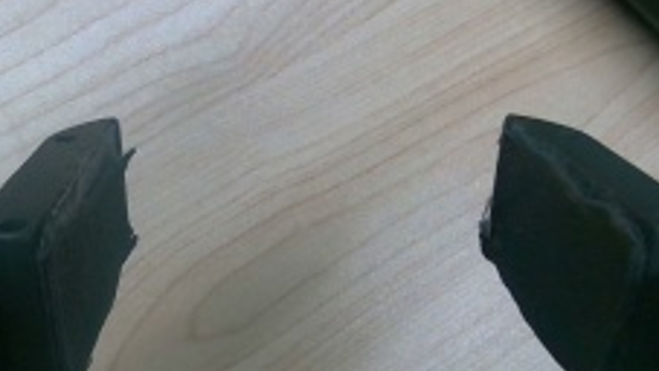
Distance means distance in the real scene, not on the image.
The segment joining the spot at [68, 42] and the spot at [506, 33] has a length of 12 centimetres.
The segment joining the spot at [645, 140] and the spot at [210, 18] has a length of 12 centimetres.
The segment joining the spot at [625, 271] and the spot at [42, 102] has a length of 13 centimetres.
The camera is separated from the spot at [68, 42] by 16 centimetres.
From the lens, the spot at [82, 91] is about 16 centimetres away.
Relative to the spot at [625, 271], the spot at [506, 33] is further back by 10 centimetres.
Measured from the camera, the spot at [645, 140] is 18 centimetres away.
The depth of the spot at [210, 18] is 17 centimetres.
